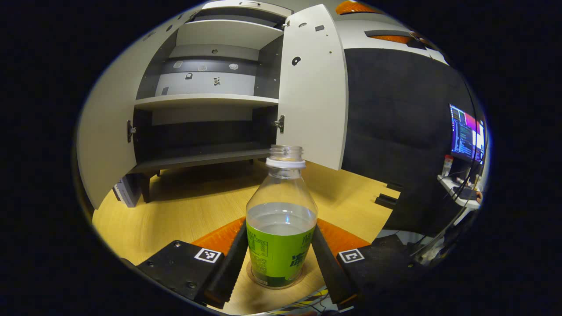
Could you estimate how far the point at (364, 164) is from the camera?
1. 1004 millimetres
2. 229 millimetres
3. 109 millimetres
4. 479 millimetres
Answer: 1. 1004 millimetres
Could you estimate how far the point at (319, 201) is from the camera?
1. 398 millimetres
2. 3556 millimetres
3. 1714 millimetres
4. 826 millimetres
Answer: 1. 398 millimetres
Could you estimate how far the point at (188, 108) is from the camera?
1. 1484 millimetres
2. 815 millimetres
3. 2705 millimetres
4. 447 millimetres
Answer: 4. 447 millimetres
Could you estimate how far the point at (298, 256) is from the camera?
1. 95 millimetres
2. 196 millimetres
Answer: 1. 95 millimetres
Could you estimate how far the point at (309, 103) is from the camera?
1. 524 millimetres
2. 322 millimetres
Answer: 2. 322 millimetres
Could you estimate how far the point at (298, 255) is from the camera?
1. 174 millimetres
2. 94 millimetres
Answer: 2. 94 millimetres
